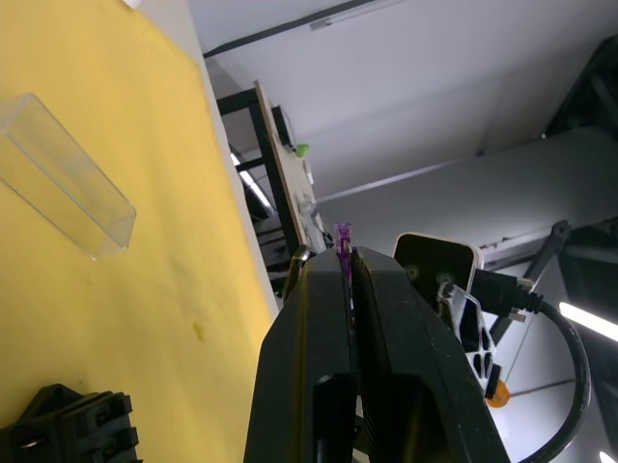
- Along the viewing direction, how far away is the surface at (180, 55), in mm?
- 547 millimetres, roughly.
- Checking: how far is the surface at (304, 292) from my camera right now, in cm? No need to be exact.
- Looks like 7 centimetres.
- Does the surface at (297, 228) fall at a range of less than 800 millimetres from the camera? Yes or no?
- no
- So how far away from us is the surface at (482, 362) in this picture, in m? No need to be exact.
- Somewhere near 0.15 metres.
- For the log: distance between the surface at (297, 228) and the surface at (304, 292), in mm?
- Around 1230 millimetres, point to point.
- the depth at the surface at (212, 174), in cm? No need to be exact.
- I'd say 53 centimetres.
